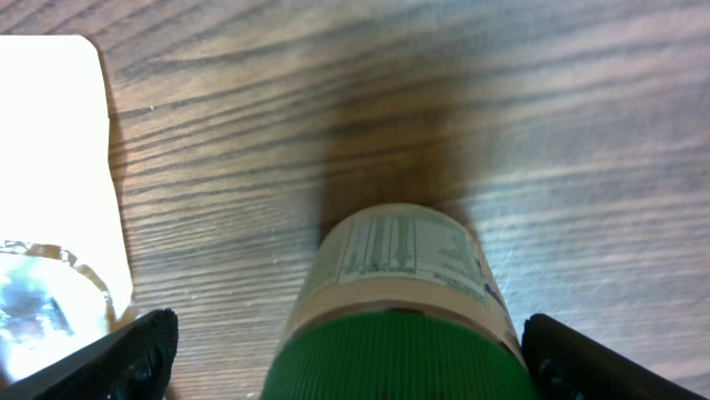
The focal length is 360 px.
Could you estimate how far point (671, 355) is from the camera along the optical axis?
0.144 metres

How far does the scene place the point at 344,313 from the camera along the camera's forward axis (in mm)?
76

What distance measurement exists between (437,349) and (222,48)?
0.371ft

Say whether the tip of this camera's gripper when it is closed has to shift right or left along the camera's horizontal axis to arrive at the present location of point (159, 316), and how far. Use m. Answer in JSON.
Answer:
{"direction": "left", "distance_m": 0.047}

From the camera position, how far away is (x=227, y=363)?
179mm

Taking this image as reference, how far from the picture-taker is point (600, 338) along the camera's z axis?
0.145m

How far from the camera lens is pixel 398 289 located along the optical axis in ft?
0.262

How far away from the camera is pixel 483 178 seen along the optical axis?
127 mm

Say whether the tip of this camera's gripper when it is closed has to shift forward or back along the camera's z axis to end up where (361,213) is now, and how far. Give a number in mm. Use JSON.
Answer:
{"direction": "forward", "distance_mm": 34}

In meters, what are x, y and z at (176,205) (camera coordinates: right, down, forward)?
(-0.072, 0.003, 0.147)

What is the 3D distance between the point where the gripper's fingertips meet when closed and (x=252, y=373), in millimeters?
111

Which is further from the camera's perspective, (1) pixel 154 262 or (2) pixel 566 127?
(1) pixel 154 262

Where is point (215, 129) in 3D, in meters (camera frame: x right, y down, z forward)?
(-0.050, -0.025, 0.133)

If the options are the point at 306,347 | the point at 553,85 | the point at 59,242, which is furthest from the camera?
the point at 59,242

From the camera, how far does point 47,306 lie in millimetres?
153

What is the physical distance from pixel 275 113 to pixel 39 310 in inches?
5.32

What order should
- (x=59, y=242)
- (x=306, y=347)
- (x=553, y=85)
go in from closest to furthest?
(x=306, y=347) < (x=553, y=85) < (x=59, y=242)

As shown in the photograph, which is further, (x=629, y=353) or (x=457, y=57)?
(x=629, y=353)

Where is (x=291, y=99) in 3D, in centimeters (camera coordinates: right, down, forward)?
(-2.1, -3.4, 12.5)

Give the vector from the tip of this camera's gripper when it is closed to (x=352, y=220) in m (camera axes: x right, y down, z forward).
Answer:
(0.000, -0.027, 0.029)

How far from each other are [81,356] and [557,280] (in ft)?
0.486

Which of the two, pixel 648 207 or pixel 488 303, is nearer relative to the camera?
pixel 488 303

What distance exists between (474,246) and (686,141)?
7.4cm

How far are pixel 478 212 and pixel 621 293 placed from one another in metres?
0.065

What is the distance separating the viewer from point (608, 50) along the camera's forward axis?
10.7cm

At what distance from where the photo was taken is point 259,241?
14.9 cm

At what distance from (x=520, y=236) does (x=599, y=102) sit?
5.1 centimetres
